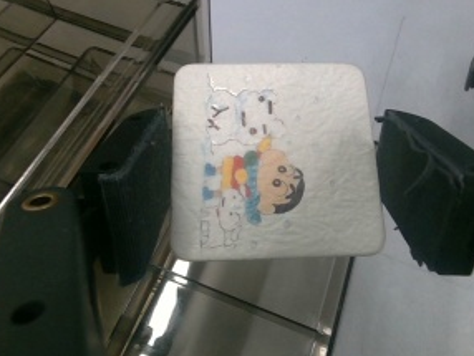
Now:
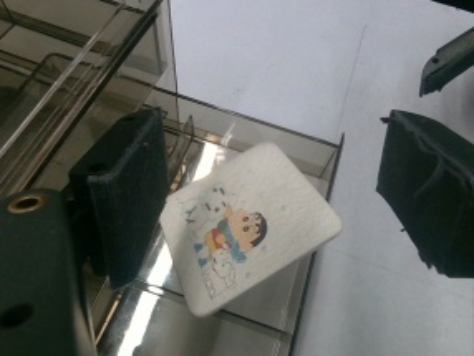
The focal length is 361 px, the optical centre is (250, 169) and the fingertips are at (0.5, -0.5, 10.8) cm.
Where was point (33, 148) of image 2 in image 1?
[79, 141]
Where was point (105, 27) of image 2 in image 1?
[146, 21]
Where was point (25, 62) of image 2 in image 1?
[66, 56]
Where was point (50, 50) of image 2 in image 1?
[90, 44]
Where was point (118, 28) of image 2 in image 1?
[159, 23]
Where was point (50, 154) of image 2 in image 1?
[94, 148]
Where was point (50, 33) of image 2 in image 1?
[90, 28]
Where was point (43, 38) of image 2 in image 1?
[84, 33]
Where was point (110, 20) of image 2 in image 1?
[151, 14]
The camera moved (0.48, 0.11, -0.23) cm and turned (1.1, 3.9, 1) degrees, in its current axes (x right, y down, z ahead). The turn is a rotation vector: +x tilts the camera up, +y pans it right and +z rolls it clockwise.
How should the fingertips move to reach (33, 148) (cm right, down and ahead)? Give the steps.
Same point in image 1: (79, 141)
Lens distortion: small
Corrected for the turn = (79, 141) rotated by (-1.1, -3.9, -1) degrees = (48, 150)
Shift in x = 48 − 33 = 15 px
Pixels from centre = 48 − 250 = -202 px
Depth = (focal length × move right − pixels from centre × move ahead) ÷ shift = (361 × 0.48 − (-202) × (-0.23)) ÷ 15 = (173.28 − 46.46) ÷ 15 = 126.82 ÷ 15 = 8.5 cm
Right of the camera = (x − centre x) × depth ÷ focal length = (33 − 250) × 8.5 ÷ 361 = -5.1 cm
Down from the camera = (y − centre y) × depth ÷ focal length = (148 − 169) × 8.5 ÷ 361 = -0.5 cm
From the fingertips = (right, down, depth) − fingertips = (-5.1, -0.5, 8.5) − (0.5, -0.5, 10.8) = (-5.6, 0.0, -2.3) cm
Between the fingers? no
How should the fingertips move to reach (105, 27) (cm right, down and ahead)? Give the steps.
Same point in image 1: (146, 21)
Lens distortion: small
Corrected for the turn = (146, 21) rotated by (-1.1, -3.9, -1) degrees = (117, 28)
Shift in x = 117 − 105 = 12 px
Pixels from centre = 117 − 250 = -133 px
Depth = (focal length × move right − pixels from centre × move ahead) ÷ shift = (361 × 0.48 − (-133) × (-0.23)) ÷ 12 = (173.28 − 30.59) ÷ 12 = 142.69 ÷ 12 = 11.9 cm
Right of the camera = (x − centre x) × depth ÷ focal length = (105 − 250) × 11.9 ÷ 361 = -4.8 cm
Down from the camera = (y − centre y) × depth ÷ focal length = (27 − 169) × 11.9 ÷ 361 = -4.7 cm
From the fingertips = (right, down, depth) − fingertips = (-4.8, -4.7, 11.9) − (0.5, -0.5, 10.8) = (-5.3, -4.2, 1.1) cm
Between the fingers? no
